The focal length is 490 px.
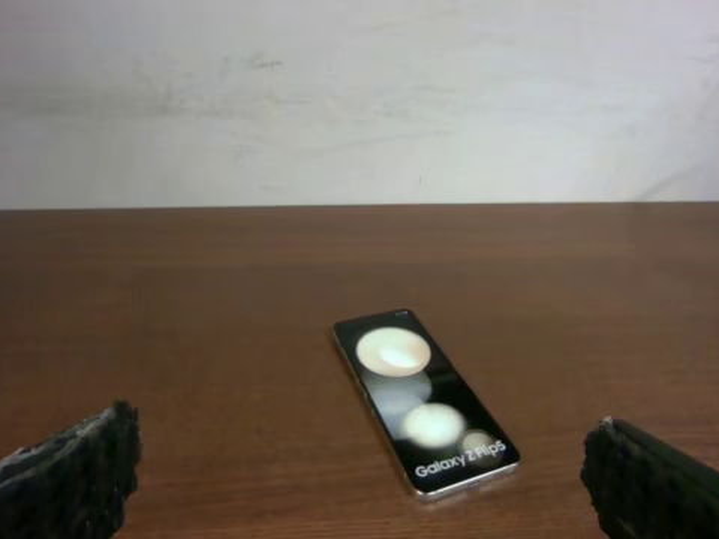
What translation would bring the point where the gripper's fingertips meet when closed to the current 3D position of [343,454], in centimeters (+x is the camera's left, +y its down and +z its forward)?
(1.1, 7.8, 20.0)

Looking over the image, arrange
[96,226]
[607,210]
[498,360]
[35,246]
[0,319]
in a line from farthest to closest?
[607,210] > [96,226] > [35,246] > [0,319] > [498,360]

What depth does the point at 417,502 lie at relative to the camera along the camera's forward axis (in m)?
0.268

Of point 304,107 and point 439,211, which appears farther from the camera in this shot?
point 439,211

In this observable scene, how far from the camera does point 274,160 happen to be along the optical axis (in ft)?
1.926

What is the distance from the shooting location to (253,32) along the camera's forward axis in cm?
51.7

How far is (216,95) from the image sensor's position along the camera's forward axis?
545 millimetres

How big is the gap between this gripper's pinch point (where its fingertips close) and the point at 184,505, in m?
0.218

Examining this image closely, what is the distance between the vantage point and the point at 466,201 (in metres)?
0.632

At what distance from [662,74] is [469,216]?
0.284 meters

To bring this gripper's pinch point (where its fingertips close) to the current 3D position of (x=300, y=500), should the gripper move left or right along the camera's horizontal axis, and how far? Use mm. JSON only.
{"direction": "left", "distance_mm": 34}

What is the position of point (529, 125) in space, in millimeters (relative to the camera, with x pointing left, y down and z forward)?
(-208, -176, 586)

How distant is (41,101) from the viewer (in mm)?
537

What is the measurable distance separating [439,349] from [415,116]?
312 mm

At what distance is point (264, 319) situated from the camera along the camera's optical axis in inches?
16.22

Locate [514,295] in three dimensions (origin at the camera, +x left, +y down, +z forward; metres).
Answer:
(-0.144, 0.024, 0.448)

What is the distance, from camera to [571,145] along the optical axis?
60.3cm

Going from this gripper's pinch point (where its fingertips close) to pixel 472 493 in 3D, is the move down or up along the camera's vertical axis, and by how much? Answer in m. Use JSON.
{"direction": "down", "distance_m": 0.093}

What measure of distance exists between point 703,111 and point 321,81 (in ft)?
1.562

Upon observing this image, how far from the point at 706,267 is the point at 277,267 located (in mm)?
446

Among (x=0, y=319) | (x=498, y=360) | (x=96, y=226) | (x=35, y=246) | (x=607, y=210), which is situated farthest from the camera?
(x=607, y=210)

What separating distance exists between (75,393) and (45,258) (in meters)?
0.224

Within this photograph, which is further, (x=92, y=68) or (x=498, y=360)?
(x=92, y=68)

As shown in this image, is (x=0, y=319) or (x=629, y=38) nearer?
(x=0, y=319)

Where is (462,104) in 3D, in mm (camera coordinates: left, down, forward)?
(-121, -195, 568)

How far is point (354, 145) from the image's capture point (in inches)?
23.04

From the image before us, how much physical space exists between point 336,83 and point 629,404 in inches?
16.94
